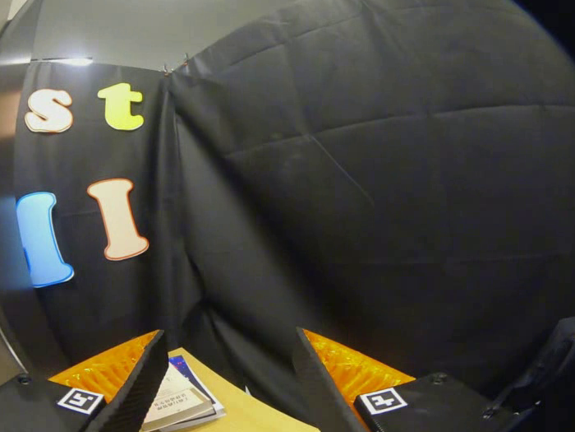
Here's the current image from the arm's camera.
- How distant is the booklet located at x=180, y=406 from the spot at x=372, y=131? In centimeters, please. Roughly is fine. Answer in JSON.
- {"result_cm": 77}
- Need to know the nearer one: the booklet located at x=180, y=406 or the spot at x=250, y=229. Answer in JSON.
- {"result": "booklet located at x=180, y=406"}
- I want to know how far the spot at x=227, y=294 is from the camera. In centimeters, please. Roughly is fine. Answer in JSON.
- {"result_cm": 84}
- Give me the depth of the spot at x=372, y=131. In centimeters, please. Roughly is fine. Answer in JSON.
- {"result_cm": 54}
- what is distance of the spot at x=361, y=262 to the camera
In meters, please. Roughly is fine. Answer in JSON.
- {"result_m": 0.60}
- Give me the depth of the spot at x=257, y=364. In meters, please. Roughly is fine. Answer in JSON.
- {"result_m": 0.83}
